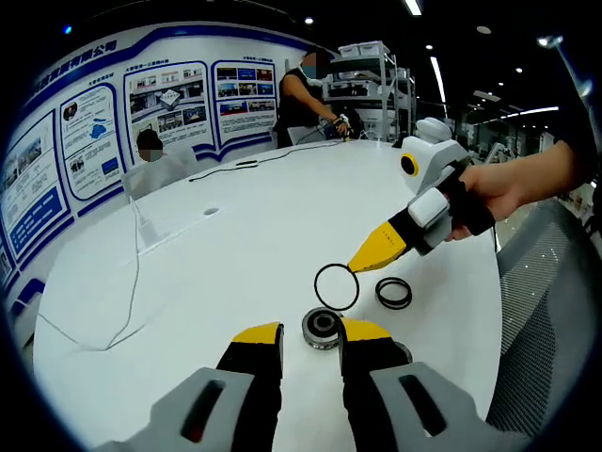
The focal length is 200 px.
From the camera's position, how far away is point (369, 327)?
9.1 centimetres

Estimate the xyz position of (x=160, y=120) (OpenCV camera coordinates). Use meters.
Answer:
(-1.441, -1.087, 1.329)

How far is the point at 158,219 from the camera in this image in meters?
0.451

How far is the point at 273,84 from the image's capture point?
2.152 meters

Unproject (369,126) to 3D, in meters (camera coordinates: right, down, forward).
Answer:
(0.800, -1.343, 2.232)

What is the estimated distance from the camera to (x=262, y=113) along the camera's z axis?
2.253 meters

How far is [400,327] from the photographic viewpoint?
0.176 metres

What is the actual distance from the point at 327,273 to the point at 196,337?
18.4 cm

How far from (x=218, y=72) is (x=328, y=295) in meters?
2.503

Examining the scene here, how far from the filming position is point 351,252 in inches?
11.48

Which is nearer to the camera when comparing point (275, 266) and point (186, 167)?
point (275, 266)

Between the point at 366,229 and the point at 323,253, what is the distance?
10.2 cm

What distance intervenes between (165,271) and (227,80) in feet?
7.832

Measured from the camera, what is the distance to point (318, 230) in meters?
0.351

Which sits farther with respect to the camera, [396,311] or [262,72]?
[262,72]

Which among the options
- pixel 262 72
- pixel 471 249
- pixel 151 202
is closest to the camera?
pixel 471 249

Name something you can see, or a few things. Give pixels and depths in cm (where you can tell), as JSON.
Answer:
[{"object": "wheel", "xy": [323, 327], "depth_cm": 16.8}, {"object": "ring", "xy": [316, 285]}, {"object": "loose rings", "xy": [378, 293]}]

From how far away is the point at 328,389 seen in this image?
0.131 m
